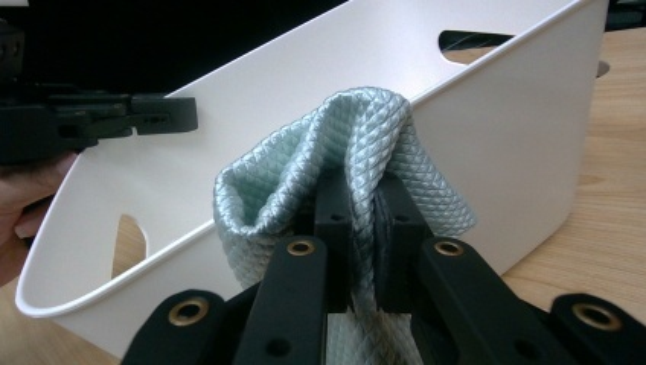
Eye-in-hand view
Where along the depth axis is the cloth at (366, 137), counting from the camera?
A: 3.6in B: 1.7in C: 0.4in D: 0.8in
A
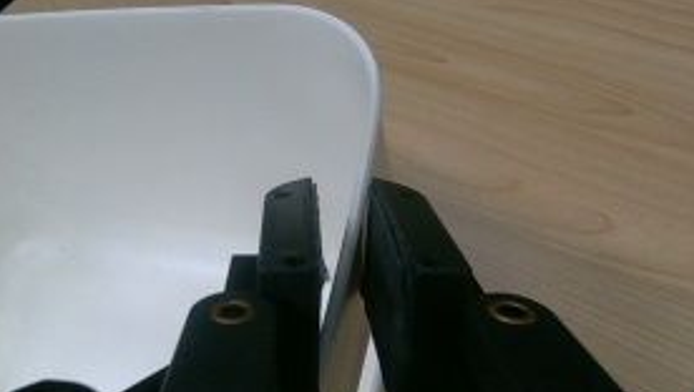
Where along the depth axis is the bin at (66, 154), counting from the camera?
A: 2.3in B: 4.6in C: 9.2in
C
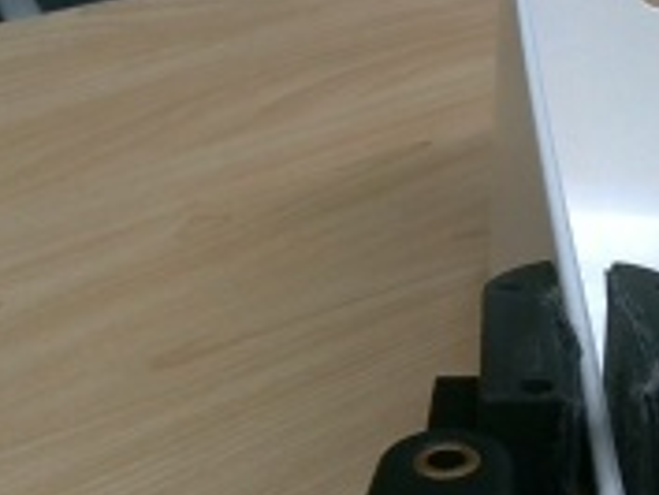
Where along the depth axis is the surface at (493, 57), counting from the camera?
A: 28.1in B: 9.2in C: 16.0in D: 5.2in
C
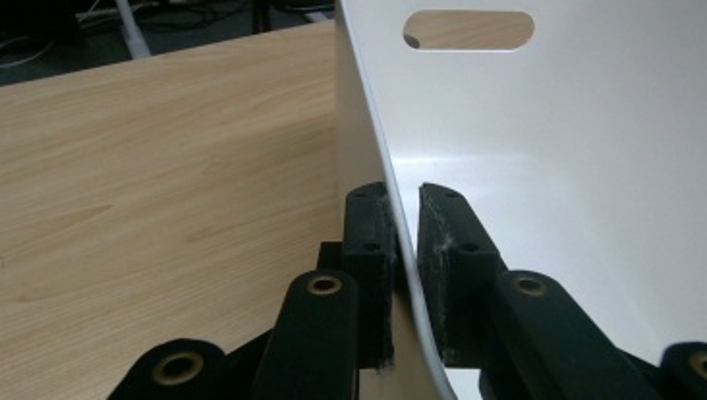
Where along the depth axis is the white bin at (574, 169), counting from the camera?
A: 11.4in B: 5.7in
A
